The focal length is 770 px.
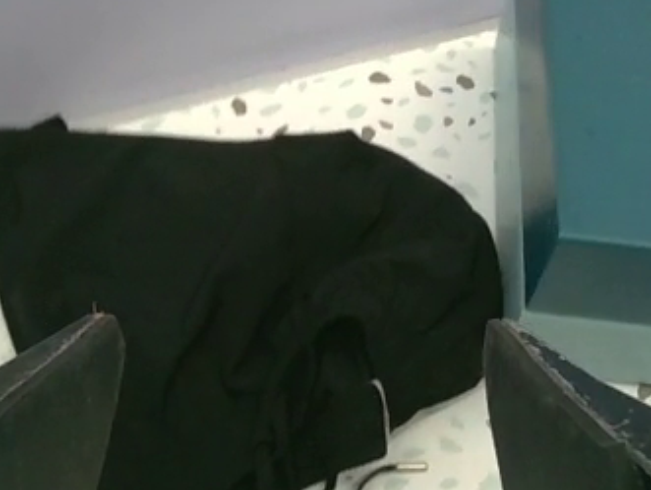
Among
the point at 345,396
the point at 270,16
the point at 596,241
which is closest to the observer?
the point at 596,241

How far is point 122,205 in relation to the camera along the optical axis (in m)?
0.570

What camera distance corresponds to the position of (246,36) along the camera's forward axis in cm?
66.3

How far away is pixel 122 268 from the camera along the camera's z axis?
0.535 m

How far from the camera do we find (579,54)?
1.566ft

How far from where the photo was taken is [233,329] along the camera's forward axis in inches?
19.74

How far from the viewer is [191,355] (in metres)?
0.493

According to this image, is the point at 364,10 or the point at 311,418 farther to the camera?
the point at 364,10

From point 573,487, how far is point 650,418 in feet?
0.042

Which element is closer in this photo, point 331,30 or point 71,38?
point 71,38

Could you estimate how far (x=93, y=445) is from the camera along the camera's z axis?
0.134 m

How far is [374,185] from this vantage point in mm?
569

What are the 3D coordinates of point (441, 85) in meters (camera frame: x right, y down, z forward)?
(0.104, -0.144, 0.682)

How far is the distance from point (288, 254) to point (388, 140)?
17.3 centimetres

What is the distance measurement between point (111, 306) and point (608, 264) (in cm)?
31.5

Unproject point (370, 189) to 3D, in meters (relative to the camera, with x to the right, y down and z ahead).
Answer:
(0.033, -0.041, 0.566)

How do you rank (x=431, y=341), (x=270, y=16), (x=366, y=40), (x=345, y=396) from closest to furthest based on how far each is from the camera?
(x=345, y=396), (x=431, y=341), (x=270, y=16), (x=366, y=40)

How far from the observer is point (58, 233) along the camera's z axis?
1.821ft

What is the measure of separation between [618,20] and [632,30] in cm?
1.2

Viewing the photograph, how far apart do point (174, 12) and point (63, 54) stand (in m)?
0.094

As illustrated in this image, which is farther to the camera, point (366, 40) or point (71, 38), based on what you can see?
point (366, 40)

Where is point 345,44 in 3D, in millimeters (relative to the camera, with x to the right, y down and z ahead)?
(18, -186, 703)
